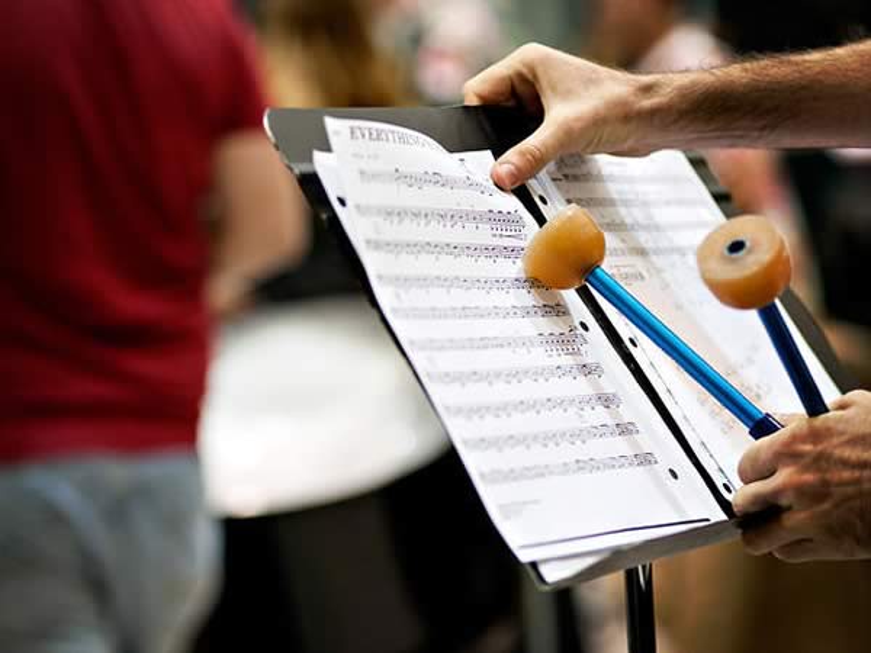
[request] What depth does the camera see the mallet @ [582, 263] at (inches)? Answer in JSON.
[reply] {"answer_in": 40.1}
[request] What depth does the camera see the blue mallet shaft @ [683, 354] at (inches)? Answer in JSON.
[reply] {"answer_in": 40.0}
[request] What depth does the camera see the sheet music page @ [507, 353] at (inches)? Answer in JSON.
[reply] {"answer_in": 38.9}
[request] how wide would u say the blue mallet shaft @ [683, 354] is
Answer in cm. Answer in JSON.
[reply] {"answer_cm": 1.1}
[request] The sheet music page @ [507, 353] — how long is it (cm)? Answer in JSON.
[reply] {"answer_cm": 27.4}
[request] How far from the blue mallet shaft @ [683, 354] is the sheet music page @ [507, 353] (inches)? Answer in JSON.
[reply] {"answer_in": 3.9}
